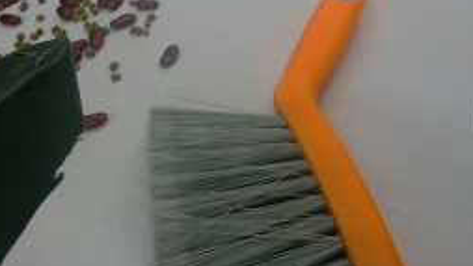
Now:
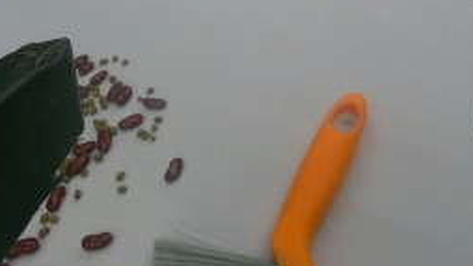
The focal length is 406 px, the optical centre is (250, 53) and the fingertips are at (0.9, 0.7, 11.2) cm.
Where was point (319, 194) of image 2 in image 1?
[323, 52]
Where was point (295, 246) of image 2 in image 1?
[299, 94]
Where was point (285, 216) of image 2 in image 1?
[288, 73]
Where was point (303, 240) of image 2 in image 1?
[308, 91]
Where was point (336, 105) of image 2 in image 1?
out of view
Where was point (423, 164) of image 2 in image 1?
[433, 29]
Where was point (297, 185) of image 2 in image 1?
[299, 48]
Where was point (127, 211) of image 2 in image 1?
[122, 94]
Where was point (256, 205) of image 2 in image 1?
[257, 77]
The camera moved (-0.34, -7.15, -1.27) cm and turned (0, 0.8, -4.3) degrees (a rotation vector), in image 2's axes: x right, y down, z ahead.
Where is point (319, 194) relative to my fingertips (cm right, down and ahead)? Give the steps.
Same point in image 1: (323, 52)
Lens distortion: small
With the camera's turn undone = (323, 52) rotated by (0, -0.8, 4.3) degrees = (317, 57)
Shift in y = 57 − 194 = -137 px
Pixels from centre = 57 − 53 = 4 px
Depth = (focal length × move down − pixels from centre × move ahead) ÷ shift = (406 × (-7.15) − 4 × (-1.27)) ÷ (-137) = (-2902.9 − (-5.08)) ÷ (-137) = -2897.82 ÷ (-137) = 21.2 cm
Right of the camera = (x − centre x) × depth ÷ focal length = (319 − 250) × 21.2 ÷ 406 = 3.6 cm
Down from the camera = (y − centre y) × depth ÷ focal length = (194 − 53) × 21.2 ÷ 406 = 7.4 cm
Offset = (right, down, depth) − fingertips = (3.6, 7.4, 21.2) − (0.9, 0.7, 11.2) = (2.7, 6.7, 10.0) cm
Between the fingers? no
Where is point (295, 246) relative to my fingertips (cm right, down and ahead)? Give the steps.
Same point in image 1: (299, 94)
Lens distortion: small
With the camera's turn undone = (299, 94) rotated by (0, -0.8, 4.3) degrees = (290, 97)
Shift in y = 97 − 246 = -149 px
Pixels from centre = 97 − 53 = 44 px
Depth = (focal length × move down − pixels from centre × move ahead) ÷ shift = (406 × (-7.15) − 44 × (-1.27)) ÷ (-149) = (-2902.9 − (-55.88)) ÷ (-149) = -2847.02 ÷ (-149) = 19.1 cm
Right of the camera = (x − centre x) × depth ÷ focal length = (295 − 250) × 19.1 ÷ 406 = 2.1 cm
Down from the camera = (y − centre y) × depth ÷ focal length = (246 − 53) × 19.1 ÷ 406 = 9.1 cm
Offset = (right, down, depth) − fingertips = (2.1, 9.1, 19.1) − (0.9, 0.7, 11.2) = (1.2, 8.4, 7.9) cm
Between the fingers? no
